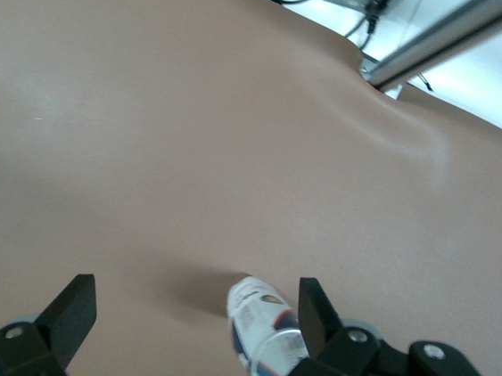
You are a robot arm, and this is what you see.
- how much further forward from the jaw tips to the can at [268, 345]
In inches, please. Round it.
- ~6 in.
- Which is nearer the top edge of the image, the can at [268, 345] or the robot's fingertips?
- The robot's fingertips.
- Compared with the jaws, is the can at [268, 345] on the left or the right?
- Right.
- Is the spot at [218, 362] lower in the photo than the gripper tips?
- Yes.
